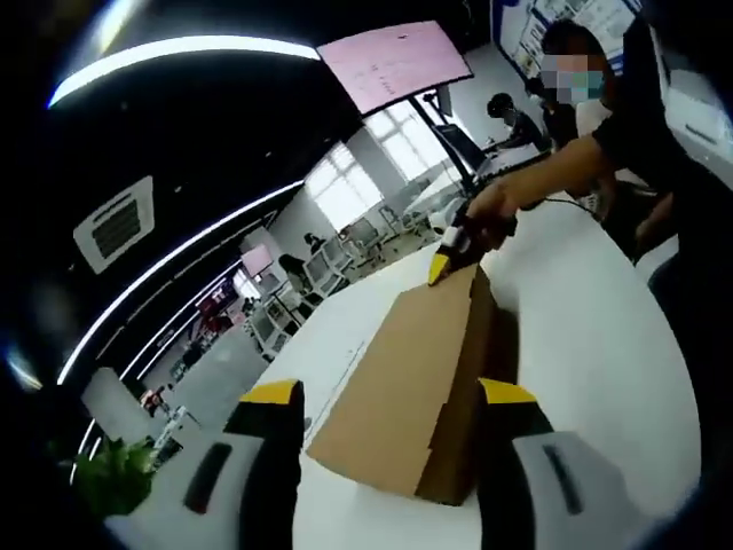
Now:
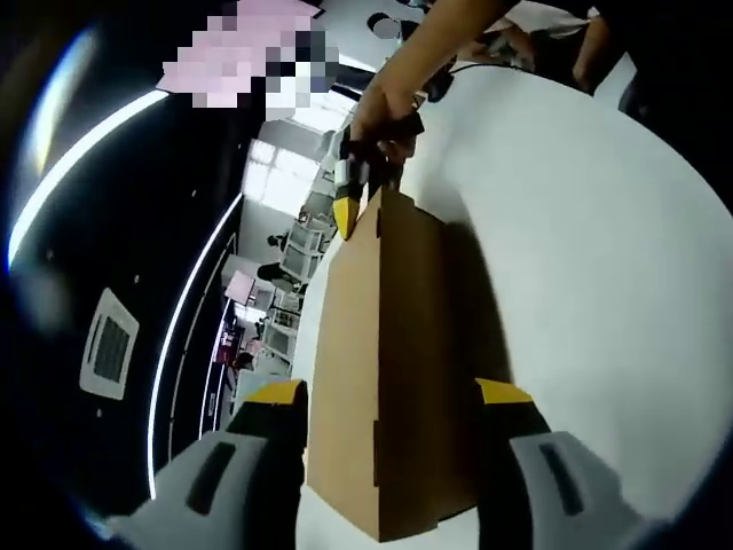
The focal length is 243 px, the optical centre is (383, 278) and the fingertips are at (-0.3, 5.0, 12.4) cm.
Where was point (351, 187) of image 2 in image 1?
[451, 250]
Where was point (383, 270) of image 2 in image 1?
[471, 320]
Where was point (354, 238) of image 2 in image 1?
[439, 288]
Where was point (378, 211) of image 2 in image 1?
[472, 280]
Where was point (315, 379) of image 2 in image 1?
[350, 379]
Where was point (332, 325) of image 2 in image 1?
[386, 342]
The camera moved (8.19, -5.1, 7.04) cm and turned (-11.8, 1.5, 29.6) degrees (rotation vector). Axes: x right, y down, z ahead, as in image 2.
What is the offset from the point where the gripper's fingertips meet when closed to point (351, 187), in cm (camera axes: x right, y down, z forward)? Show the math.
Match in image 1: (451, 250)
Lens distortion: too large to triangulate
Estimated depth ≈ 27.1 cm
Right of the camera ≈ -3.8 cm
Down from the camera ≈ -10.7 cm
From the fingertips = (right, down, depth) - fingertips = (-3.8, -10.7, 27.1) - (-0.3, 5.0, 12.4) = (-3.5, -15.7, 14.7) cm
Between the fingers? no
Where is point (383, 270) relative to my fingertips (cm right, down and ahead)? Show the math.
Match in image 1: (471, 320)
Lens distortion: too large to triangulate
Estimated depth ≈ 18.0 cm
Right of the camera = (x - centre x) × depth / focal length = (383 - 383) × 18.0 / 243 = 0.0 cm
Down from the camera = (y - centre y) × depth / focal length = (270 - 278) × 18.0 / 243 = -0.6 cm
From the fingertips = (right, down, depth) - fingertips = (0.0, -0.6, 18.0) - (-0.3, 5.0, 12.4) = (0.3, -5.6, 5.6) cm
Between the fingers? no
